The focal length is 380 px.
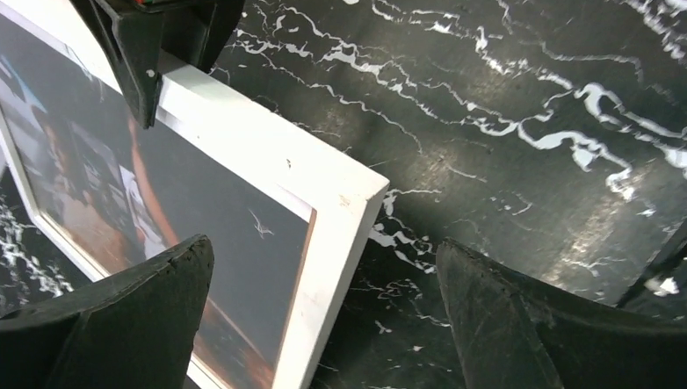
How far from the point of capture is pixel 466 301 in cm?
11.9

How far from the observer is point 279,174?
16.9 centimetres

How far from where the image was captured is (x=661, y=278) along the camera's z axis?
28.8cm

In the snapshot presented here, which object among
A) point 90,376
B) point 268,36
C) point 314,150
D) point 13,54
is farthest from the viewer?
point 268,36

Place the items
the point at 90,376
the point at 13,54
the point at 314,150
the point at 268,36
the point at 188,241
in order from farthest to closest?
1. the point at 268,36
2. the point at 13,54
3. the point at 314,150
4. the point at 188,241
5. the point at 90,376

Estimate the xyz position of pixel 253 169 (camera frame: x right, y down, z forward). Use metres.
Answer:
(-0.043, -0.012, 0.181)

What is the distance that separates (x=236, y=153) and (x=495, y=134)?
0.776 feet

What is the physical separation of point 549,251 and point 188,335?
0.947 ft

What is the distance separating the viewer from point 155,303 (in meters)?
0.098

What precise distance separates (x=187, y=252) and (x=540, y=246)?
0.939ft

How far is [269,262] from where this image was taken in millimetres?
213

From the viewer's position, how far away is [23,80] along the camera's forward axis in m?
0.325

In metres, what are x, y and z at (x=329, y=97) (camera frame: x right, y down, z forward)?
(-0.015, -0.097, 0.381)

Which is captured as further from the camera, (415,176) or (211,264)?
(415,176)

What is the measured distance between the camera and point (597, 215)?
0.993ft

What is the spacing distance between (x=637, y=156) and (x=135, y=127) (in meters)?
0.369

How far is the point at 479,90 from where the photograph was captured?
337 millimetres

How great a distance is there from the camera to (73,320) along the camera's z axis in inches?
2.65

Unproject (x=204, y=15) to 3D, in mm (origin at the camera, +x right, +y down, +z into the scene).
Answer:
(-69, -88, 184)

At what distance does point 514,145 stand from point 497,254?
0.093m

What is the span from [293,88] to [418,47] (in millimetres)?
130

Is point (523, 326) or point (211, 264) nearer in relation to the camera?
point (523, 326)

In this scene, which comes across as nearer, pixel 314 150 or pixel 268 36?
pixel 314 150
